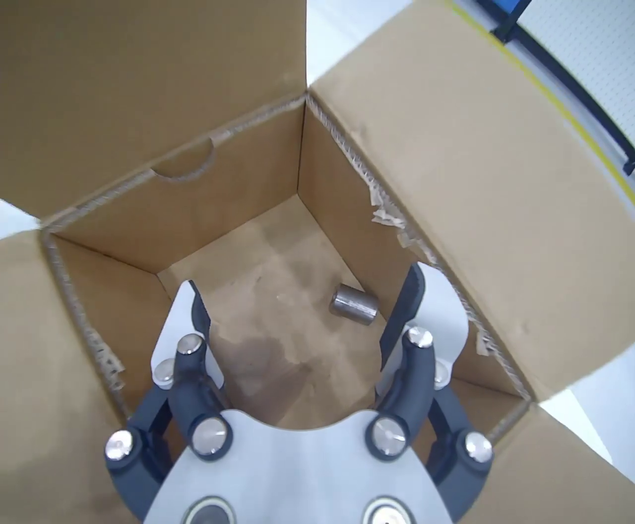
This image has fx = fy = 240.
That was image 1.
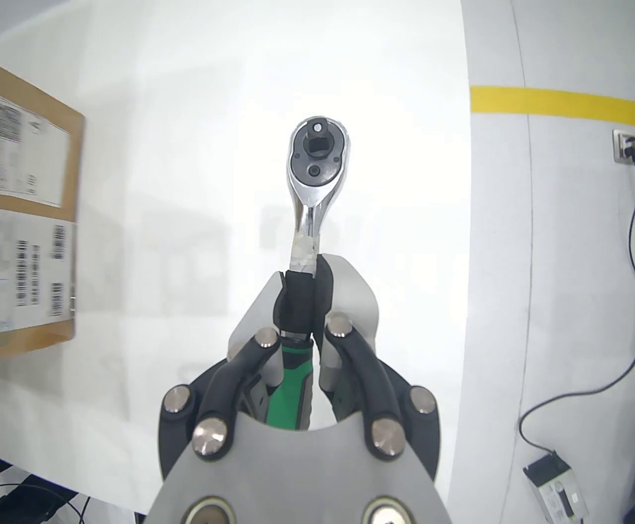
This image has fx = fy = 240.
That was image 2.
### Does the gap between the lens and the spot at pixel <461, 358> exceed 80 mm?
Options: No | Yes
Yes

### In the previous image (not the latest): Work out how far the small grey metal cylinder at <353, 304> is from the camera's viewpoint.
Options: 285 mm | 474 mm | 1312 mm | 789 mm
285 mm

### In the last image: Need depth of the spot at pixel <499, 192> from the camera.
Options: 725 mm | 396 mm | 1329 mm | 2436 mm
725 mm

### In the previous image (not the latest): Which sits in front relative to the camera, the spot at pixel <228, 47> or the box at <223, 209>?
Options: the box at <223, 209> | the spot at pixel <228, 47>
the spot at pixel <228, 47>

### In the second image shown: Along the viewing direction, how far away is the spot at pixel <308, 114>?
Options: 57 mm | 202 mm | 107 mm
202 mm

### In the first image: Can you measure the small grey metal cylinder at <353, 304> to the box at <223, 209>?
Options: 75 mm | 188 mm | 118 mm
188 mm

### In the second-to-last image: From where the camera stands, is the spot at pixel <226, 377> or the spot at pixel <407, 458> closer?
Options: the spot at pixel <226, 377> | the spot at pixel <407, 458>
the spot at pixel <407, 458>

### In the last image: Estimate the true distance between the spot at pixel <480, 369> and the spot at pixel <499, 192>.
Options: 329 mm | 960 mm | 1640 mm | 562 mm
562 mm

